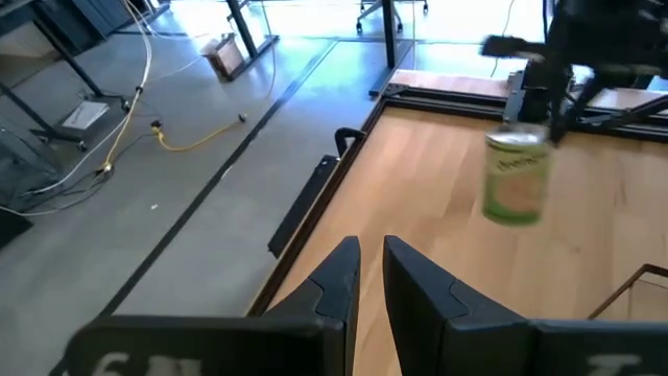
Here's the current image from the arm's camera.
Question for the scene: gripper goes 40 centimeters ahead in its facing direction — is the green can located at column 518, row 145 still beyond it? no
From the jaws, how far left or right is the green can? Around 17.6 centimeters to the right.
